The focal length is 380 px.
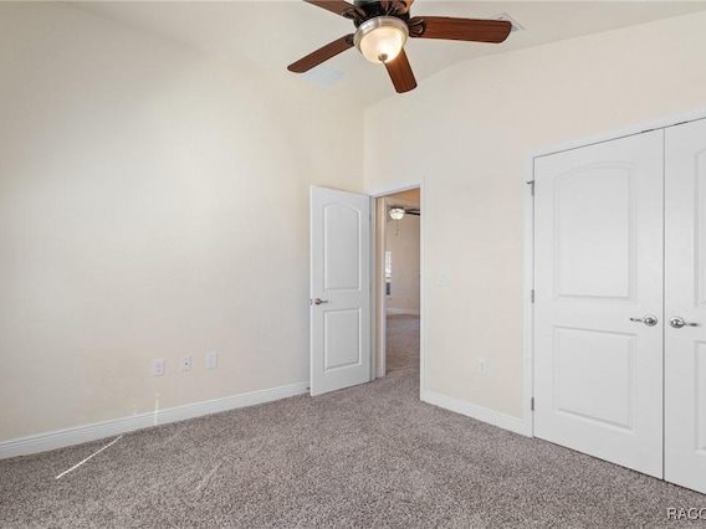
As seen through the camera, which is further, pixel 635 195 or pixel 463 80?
pixel 463 80

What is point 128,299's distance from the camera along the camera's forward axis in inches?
113

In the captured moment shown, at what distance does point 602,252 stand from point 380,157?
7.71 ft

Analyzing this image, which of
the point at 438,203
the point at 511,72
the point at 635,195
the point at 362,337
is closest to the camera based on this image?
the point at 635,195

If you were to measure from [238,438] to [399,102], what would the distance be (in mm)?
3324

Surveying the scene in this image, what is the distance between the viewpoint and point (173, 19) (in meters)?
2.73

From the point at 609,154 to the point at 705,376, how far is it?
1.37 metres

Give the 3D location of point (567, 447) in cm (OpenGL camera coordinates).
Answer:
(144, -123, -253)

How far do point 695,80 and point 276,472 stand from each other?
324 centimetres

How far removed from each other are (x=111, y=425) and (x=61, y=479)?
0.58 metres

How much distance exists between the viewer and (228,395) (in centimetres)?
333

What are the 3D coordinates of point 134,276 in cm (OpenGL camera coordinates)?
(-163, -9, -290)

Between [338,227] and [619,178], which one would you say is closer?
[619,178]

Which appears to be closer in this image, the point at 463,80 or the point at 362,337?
the point at 463,80

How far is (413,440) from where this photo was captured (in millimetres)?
2674

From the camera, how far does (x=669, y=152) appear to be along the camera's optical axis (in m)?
2.13

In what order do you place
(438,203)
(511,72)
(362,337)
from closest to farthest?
(511,72) < (438,203) < (362,337)

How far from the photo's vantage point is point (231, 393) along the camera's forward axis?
3.36m

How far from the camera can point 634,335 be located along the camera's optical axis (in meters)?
2.26

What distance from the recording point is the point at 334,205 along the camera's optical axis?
152 inches

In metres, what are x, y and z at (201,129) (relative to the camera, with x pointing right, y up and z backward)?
(-1.25, 1.12, -3.21)

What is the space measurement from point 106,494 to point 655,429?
308 centimetres

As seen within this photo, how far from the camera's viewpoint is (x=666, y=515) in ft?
6.01
